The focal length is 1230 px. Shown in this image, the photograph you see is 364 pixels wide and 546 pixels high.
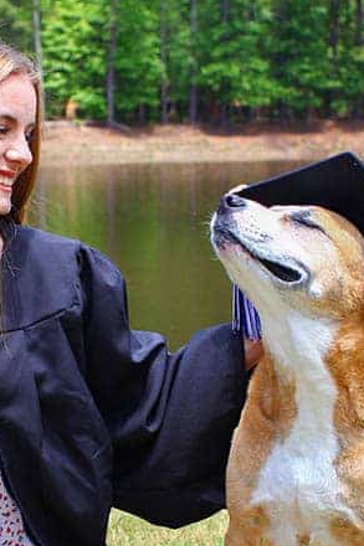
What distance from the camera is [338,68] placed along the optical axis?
4467 centimetres

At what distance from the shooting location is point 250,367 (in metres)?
3.64

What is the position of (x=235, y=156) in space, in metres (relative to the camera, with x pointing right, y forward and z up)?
(1.62, 38.14, 3.53)

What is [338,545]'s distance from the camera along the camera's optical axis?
3.27 m

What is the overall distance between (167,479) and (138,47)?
4080 cm

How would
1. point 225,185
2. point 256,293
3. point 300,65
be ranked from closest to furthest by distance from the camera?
point 256,293, point 225,185, point 300,65

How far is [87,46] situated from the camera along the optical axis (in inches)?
1732

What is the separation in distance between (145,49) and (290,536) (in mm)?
40969

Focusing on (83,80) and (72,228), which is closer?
(72,228)

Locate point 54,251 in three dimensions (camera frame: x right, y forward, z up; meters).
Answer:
(-0.36, 3.50, 0.06)

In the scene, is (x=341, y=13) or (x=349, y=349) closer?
(x=349, y=349)

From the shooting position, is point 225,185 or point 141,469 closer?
point 141,469

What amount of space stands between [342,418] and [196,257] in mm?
13534

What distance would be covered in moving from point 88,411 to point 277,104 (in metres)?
42.3

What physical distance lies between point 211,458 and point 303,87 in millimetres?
41244

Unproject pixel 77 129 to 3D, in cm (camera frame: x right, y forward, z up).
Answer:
(-335, 3976, 459)

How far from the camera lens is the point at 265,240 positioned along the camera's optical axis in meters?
3.10

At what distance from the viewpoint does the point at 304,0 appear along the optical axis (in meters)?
46.0

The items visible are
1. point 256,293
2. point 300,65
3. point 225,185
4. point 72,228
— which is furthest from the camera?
point 300,65

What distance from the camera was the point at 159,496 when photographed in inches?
144

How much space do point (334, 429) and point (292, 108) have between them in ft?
137

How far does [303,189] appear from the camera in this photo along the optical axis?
3334mm

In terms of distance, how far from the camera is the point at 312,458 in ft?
10.6
